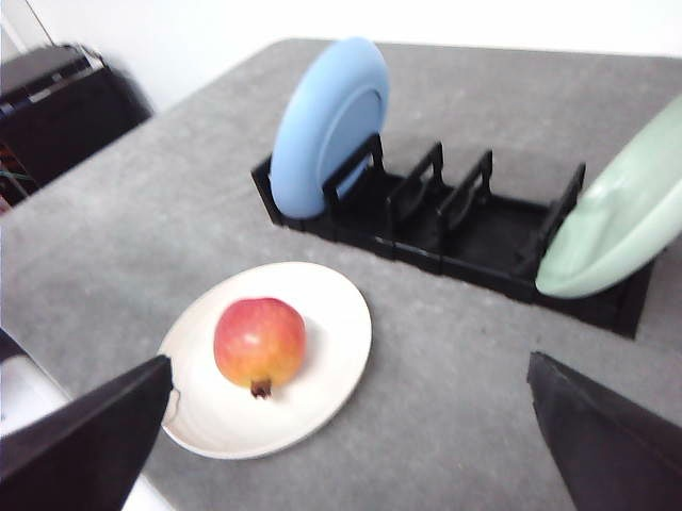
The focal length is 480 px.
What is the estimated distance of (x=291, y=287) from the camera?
19.30 inches

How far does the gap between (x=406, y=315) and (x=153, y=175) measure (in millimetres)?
508

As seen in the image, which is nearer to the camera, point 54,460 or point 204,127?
point 54,460

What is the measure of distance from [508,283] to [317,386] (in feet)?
0.62

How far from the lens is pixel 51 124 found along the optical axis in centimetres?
152.6

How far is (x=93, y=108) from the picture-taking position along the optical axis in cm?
160.7

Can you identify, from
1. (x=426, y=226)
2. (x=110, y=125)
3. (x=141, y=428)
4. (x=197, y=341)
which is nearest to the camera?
(x=141, y=428)

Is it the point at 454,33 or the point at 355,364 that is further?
the point at 454,33

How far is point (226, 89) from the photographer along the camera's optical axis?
944 millimetres

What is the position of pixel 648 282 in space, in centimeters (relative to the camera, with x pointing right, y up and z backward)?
(22.5, -2.2, -36.6)

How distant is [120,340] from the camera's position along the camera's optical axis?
1.672ft

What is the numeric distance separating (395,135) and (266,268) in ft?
0.97

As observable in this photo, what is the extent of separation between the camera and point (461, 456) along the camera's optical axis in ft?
1.14

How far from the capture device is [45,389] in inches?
19.21

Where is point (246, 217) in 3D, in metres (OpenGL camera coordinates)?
(-0.133, 0.047, -0.620)

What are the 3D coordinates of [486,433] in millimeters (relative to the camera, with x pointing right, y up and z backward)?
(99, -131, -354)

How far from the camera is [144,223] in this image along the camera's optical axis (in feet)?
2.17

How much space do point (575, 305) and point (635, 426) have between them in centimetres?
33.5

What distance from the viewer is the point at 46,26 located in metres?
1.78

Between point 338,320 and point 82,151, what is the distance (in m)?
1.54

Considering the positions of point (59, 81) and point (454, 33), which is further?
point (59, 81)

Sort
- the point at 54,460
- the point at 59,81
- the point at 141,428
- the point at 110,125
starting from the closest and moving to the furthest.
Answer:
1. the point at 54,460
2. the point at 141,428
3. the point at 59,81
4. the point at 110,125

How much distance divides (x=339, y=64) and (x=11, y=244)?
0.57 m
